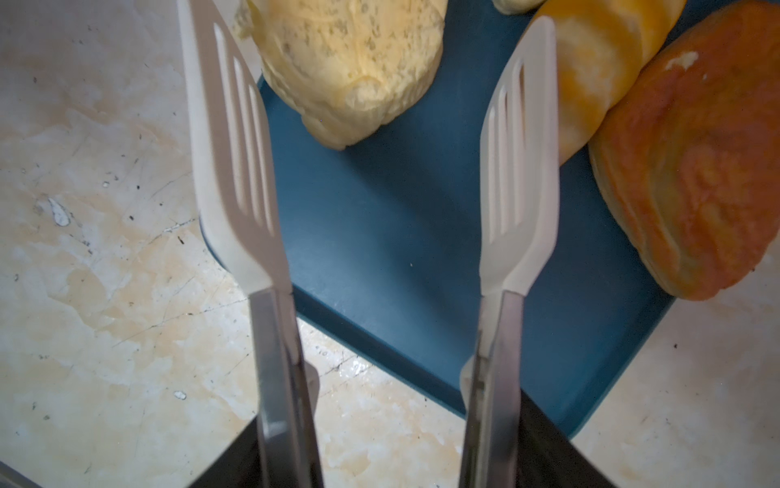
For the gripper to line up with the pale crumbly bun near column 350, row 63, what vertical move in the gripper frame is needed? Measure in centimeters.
9.7 up

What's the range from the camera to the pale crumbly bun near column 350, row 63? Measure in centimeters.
11.1

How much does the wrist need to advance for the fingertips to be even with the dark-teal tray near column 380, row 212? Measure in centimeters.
9.2

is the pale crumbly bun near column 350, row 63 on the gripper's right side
Nope

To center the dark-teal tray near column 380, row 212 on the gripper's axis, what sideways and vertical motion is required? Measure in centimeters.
0.7 left / 2.7 up

